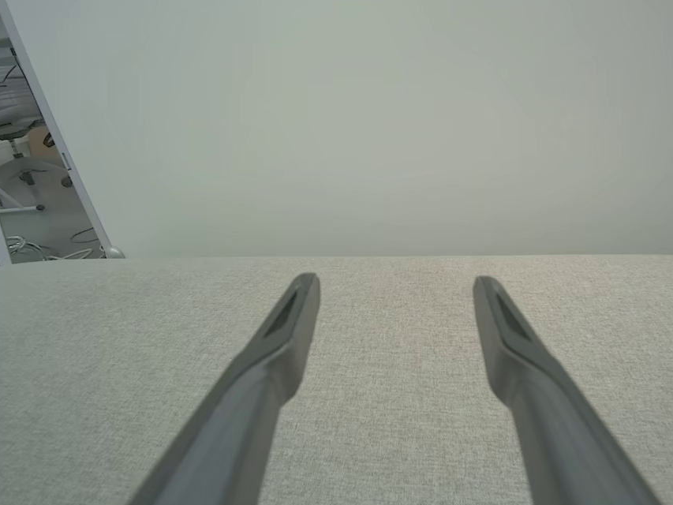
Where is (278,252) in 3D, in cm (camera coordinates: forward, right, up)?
(77.1, -11.1, 0.0)

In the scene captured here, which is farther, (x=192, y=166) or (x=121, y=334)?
(x=192, y=166)

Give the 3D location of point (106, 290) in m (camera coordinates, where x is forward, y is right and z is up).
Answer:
(0.461, -0.257, -0.043)

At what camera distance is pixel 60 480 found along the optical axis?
248mm

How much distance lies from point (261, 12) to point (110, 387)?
1.691ft

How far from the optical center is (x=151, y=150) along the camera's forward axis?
746 millimetres

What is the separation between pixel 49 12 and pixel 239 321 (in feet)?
2.219

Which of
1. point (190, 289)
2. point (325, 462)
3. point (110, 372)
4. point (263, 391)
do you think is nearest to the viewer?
point (263, 391)

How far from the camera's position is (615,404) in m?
0.228

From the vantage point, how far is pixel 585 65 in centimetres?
46.0

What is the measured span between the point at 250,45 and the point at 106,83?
0.293 m

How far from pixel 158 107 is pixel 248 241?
0.277 meters

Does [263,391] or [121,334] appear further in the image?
[121,334]

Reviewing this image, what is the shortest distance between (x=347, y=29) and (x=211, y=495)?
0.589 meters

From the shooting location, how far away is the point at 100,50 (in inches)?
26.62

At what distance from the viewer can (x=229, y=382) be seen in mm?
75

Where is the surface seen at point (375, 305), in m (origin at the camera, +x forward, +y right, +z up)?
(0.361, 0.036, -0.050)

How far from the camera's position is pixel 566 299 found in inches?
13.08

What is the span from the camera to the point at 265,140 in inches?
26.04

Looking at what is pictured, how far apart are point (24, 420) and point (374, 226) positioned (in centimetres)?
50.6

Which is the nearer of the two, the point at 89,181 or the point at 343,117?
the point at 343,117

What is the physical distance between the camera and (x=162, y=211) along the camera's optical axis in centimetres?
81.4

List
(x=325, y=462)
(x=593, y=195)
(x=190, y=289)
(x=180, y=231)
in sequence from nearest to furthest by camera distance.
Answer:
(x=325, y=462)
(x=190, y=289)
(x=593, y=195)
(x=180, y=231)
